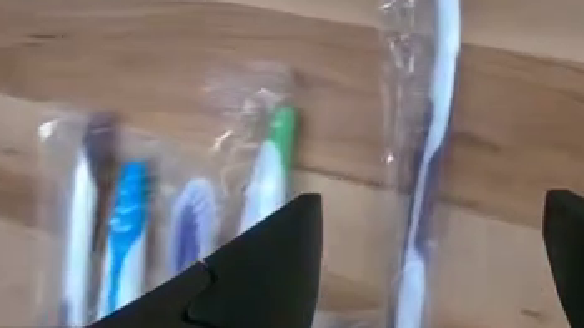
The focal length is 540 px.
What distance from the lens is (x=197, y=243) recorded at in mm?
174

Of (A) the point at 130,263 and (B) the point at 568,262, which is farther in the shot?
(A) the point at 130,263

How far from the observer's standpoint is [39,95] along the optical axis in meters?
0.202

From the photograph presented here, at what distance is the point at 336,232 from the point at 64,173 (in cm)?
10.1

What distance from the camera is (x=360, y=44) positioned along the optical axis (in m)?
0.147

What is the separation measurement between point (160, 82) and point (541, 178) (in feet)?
0.389

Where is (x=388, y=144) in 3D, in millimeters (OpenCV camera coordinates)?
(27, -5, 147)

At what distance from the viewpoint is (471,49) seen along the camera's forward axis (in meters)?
0.133

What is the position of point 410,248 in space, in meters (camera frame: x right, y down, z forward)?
(0.033, 0.023, 0.147)

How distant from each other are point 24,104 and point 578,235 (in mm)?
187

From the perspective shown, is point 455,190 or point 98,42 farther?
point 98,42

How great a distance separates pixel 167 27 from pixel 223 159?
0.045m

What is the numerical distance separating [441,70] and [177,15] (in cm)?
8.5

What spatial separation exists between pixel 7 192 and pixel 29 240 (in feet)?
0.063

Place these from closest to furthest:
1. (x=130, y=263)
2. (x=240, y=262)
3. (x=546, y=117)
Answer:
(x=240, y=262) < (x=546, y=117) < (x=130, y=263)

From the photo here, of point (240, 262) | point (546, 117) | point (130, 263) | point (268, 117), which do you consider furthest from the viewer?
point (130, 263)

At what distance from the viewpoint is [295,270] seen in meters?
0.086

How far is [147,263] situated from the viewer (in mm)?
188

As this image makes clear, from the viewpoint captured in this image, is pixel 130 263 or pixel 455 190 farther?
pixel 130 263

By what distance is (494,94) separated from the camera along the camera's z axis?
13.2 cm

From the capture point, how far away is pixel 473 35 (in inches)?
5.22

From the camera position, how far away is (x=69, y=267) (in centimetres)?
20.2

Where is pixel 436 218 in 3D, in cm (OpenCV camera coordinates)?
(3.9, 1.5, 14.3)
